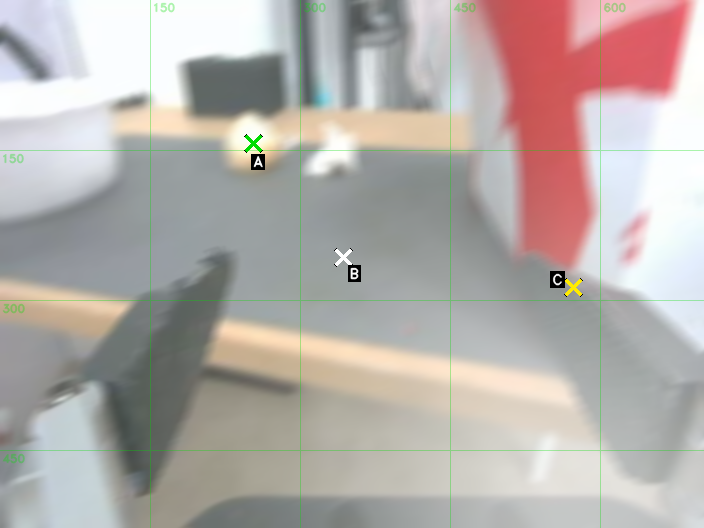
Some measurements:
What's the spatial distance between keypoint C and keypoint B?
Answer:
About 26.0 cm.
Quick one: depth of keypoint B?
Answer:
About 35.0 cm.
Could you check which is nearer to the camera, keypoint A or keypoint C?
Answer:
Keypoint C.
